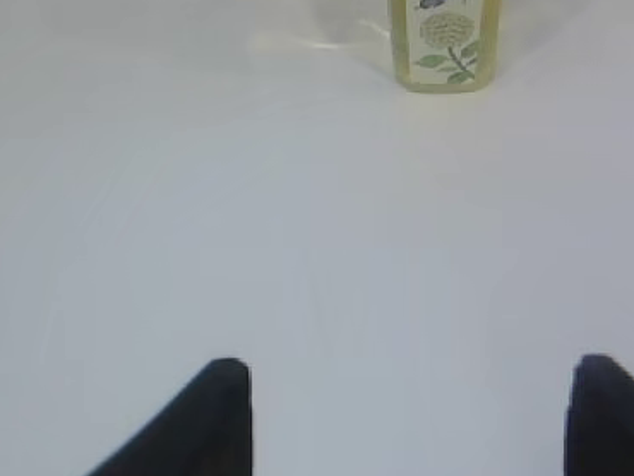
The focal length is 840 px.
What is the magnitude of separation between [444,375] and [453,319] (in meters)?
0.03

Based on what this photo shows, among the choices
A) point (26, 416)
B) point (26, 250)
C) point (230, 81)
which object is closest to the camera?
point (26, 416)

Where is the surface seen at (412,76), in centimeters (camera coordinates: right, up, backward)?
(5.0, 8.5, -43.7)

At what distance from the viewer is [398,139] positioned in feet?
1.41

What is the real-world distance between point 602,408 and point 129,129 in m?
0.38

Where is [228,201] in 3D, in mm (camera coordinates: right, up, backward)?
(-43, 18, -416)

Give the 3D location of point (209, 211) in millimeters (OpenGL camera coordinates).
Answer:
(-51, 13, -413)

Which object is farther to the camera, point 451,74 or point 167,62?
point 167,62

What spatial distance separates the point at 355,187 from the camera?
1.355ft

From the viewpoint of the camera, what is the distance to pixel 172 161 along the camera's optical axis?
43.4 cm

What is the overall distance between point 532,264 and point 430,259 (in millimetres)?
46

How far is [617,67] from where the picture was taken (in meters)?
0.44

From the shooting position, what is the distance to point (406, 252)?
388 mm

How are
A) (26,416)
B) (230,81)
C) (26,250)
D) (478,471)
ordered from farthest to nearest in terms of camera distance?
(230,81) > (26,250) > (26,416) > (478,471)

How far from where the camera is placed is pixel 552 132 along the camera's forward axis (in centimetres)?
42.0

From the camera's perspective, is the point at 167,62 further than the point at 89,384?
Yes

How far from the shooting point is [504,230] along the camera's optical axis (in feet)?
1.28

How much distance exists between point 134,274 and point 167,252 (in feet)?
0.06

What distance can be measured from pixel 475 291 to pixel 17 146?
0.25m

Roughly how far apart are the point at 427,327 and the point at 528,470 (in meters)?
0.07

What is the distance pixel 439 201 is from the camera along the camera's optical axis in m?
0.40

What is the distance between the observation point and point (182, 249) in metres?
0.40
